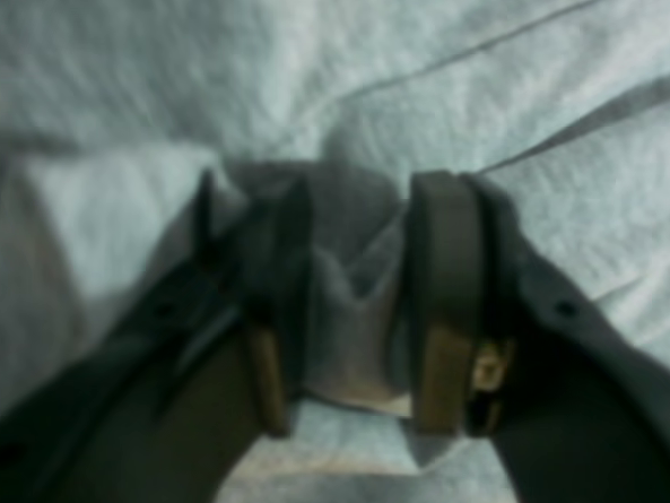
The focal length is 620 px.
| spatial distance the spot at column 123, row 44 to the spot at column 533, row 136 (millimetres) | 81 |
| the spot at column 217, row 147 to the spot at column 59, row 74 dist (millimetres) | 27 |
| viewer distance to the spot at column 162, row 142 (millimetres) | 106 |
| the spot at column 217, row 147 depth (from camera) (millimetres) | 110 |
